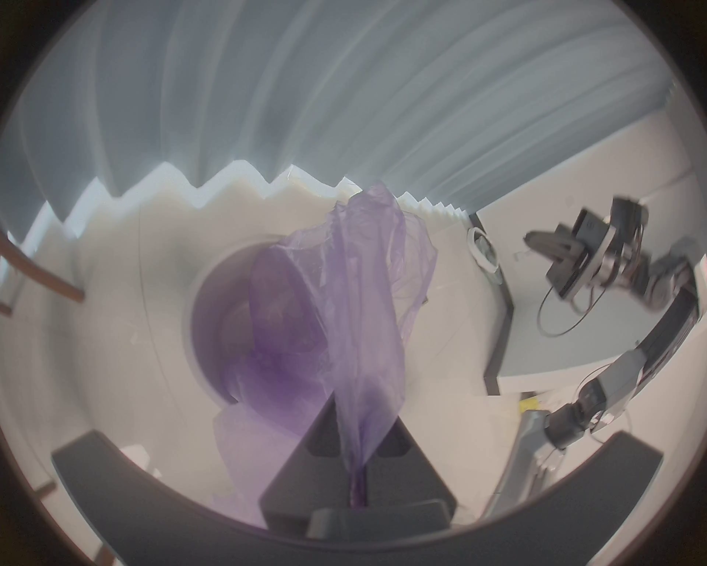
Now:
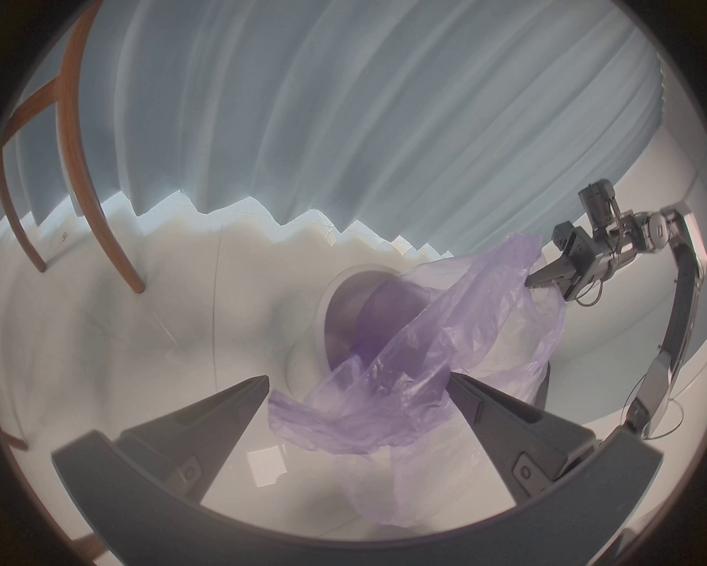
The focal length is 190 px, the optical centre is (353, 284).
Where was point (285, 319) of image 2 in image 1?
hidden
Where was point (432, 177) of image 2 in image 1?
[373, 110]
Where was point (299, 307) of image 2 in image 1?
hidden
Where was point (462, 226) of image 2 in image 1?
[419, 166]
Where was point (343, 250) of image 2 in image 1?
[275, 203]
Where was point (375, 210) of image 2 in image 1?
[310, 152]
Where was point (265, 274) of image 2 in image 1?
[187, 246]
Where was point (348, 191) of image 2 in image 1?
[269, 136]
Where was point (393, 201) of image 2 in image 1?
[329, 140]
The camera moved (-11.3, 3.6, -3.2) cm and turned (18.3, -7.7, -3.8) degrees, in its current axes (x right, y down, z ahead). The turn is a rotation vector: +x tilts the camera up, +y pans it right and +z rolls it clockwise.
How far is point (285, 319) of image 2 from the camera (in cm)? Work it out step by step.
Same point in image 1: hidden, so can't triangulate
Depth ≈ 40.8 cm
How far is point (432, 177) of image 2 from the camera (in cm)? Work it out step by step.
Same point in image 1: (373, 110)
Lens distortion: too large to triangulate
Depth ≈ 52.1 cm
